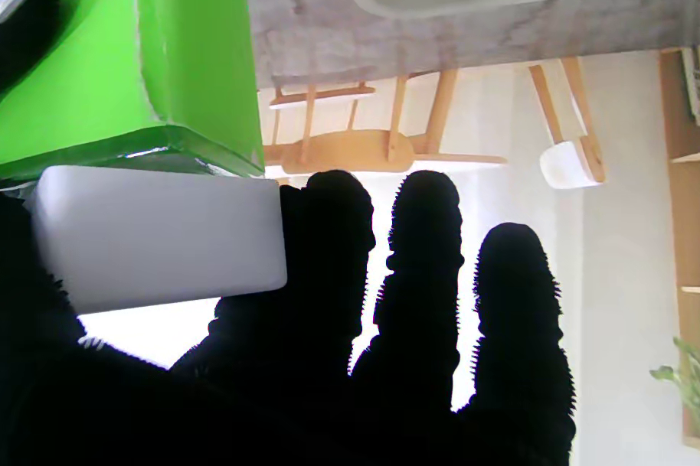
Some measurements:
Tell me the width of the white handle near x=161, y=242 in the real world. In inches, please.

1.0 in

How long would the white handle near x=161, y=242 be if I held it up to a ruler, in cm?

4.9 cm

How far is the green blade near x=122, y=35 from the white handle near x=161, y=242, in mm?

50 mm

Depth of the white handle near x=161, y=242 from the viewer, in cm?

8.2 cm

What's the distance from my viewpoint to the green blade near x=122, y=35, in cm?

9.6 cm

